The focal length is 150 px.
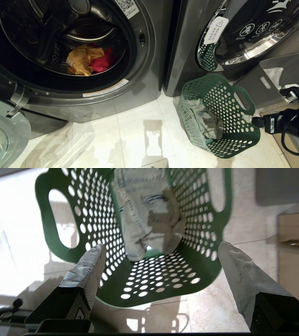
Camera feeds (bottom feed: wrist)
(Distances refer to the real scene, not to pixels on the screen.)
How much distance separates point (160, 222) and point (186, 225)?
8.4 cm

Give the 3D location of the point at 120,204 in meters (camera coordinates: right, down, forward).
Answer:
(-0.107, -0.168, 0.528)

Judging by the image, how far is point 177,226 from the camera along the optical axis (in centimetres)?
50.0

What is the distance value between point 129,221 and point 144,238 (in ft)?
0.252

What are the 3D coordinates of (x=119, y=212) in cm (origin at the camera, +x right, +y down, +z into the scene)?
(-11.2, -14.4, 53.8)

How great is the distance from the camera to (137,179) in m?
0.501

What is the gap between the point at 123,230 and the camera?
54.2cm

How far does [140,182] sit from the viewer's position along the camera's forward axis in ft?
1.649

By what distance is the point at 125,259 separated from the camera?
0.517m

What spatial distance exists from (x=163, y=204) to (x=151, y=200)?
0.130ft

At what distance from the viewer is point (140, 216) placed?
500 mm

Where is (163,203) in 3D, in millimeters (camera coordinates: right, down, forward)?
(42, -167, 508)

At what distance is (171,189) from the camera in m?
0.526

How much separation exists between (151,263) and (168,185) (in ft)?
0.906

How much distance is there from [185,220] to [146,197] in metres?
0.151

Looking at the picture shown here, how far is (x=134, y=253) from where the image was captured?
1.769ft

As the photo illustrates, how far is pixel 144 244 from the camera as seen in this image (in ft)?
1.735

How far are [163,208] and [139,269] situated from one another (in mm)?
218
